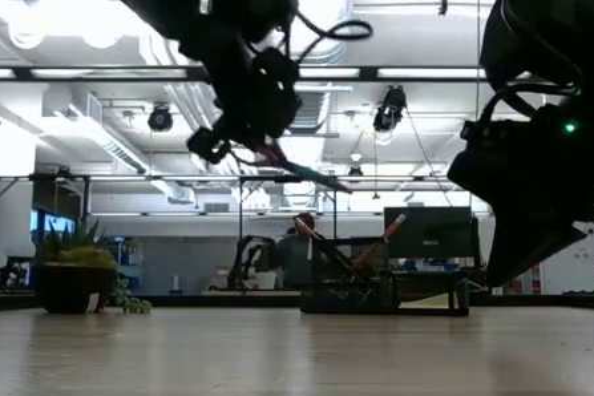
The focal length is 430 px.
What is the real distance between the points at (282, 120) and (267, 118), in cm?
1.8
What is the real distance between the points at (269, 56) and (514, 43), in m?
0.402
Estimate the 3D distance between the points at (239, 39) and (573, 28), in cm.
33.8
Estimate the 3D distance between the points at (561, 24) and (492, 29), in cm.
4.5
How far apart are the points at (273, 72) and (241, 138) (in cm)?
10.0
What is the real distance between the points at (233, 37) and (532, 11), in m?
0.315
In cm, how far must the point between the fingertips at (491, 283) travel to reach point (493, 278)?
1.0
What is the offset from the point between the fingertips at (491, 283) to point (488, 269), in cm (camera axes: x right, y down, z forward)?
-0.5, -1.3, -0.6
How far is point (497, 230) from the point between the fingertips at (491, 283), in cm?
5.0
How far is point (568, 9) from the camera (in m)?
0.246
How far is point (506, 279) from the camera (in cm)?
35.7
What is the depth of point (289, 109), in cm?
53.3
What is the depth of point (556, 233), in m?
0.309
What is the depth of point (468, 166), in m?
0.289
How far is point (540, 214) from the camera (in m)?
0.281
